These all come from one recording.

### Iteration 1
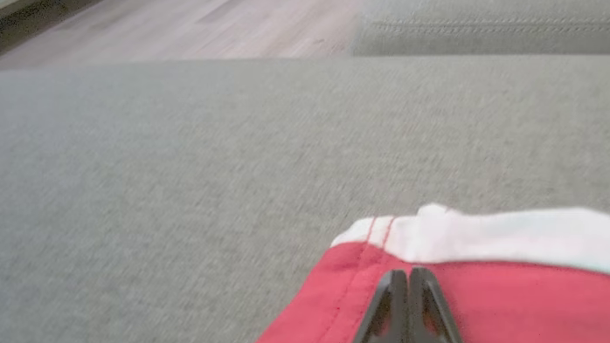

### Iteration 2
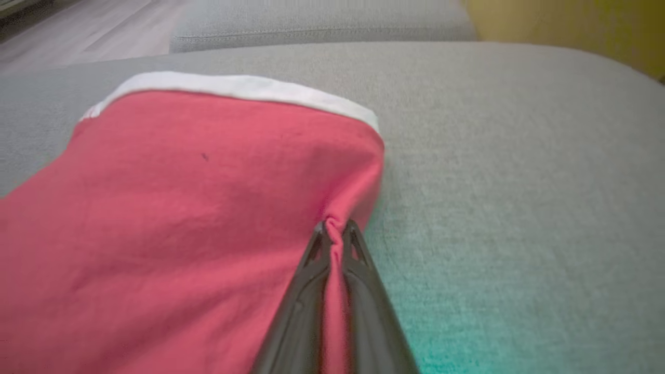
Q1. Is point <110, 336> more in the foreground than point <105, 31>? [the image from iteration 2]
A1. Yep

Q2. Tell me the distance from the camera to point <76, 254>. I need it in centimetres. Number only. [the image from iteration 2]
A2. 7.8

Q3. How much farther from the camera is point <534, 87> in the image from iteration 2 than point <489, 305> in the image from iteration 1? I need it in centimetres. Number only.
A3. 10.2

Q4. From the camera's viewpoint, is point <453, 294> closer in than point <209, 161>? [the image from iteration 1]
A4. Yep

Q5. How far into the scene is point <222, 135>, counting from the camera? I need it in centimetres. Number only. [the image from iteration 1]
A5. 22.9

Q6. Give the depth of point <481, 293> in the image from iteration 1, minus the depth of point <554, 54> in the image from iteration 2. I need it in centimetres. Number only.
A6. -16.1

